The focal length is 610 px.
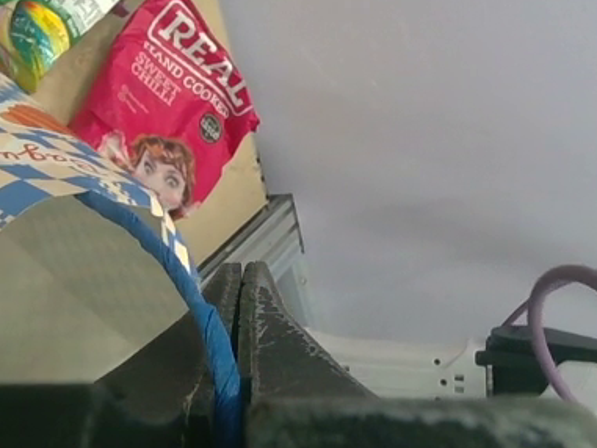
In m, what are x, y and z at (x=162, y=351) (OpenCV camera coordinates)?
(-0.020, 0.019, 0.090)

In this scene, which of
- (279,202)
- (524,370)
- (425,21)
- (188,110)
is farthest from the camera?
(279,202)

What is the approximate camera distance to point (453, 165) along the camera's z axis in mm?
791

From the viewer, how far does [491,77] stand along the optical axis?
716mm

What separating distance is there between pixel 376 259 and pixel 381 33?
334 mm

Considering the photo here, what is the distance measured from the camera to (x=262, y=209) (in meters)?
0.90

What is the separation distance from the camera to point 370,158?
83.9 centimetres

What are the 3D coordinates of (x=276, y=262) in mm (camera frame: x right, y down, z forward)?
(-32, 54, 897)

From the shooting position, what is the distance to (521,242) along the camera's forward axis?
31.63 inches

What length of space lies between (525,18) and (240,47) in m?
0.38

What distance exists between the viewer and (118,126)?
0.55 metres

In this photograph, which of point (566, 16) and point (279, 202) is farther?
point (279, 202)

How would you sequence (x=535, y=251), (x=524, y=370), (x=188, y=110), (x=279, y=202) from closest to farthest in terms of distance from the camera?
1. (x=524, y=370)
2. (x=188, y=110)
3. (x=535, y=251)
4. (x=279, y=202)

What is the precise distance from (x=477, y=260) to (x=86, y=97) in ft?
1.81

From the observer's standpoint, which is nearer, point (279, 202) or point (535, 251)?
point (535, 251)

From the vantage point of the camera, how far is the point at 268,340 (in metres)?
0.10

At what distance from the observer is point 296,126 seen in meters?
0.86

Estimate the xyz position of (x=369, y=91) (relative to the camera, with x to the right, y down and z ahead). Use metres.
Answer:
(0.092, -0.174, 0.791)

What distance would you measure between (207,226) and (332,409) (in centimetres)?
74.6

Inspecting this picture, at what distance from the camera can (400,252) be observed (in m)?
0.89

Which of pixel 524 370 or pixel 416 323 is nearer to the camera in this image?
pixel 524 370

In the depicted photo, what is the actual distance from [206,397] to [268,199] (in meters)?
0.86

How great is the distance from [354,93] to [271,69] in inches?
4.89
